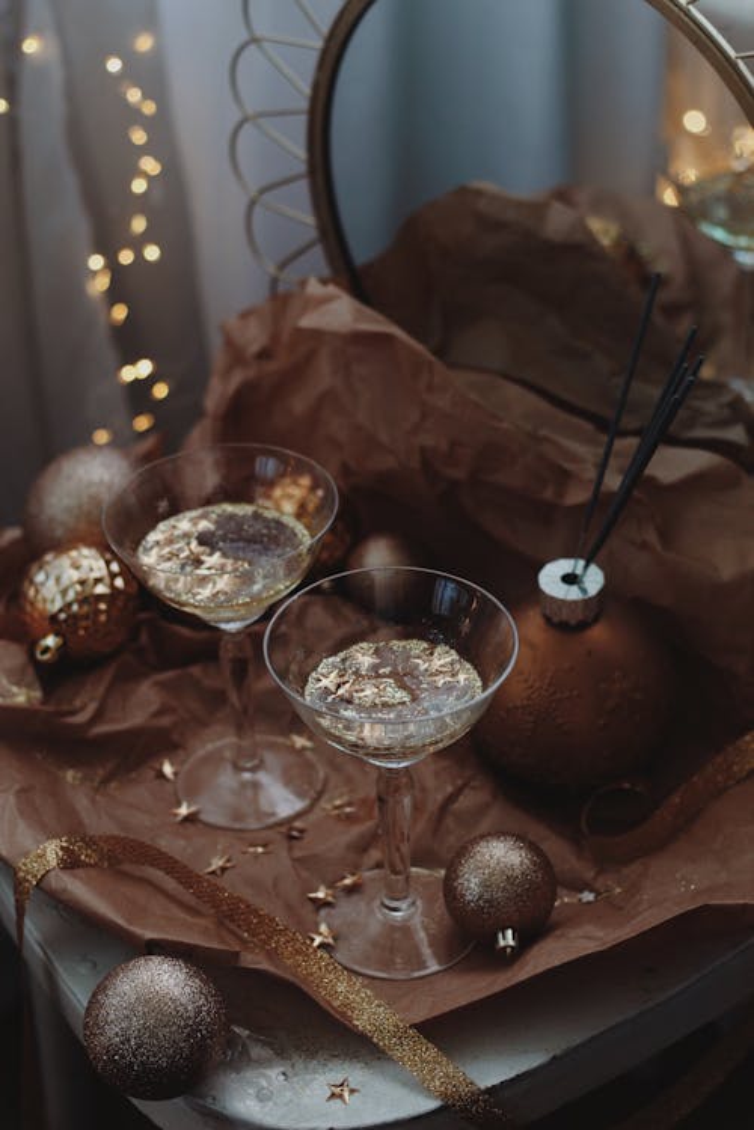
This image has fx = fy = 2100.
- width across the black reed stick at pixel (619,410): 0.003 m
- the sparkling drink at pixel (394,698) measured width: 0.068 m
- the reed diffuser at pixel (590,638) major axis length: 0.218 m
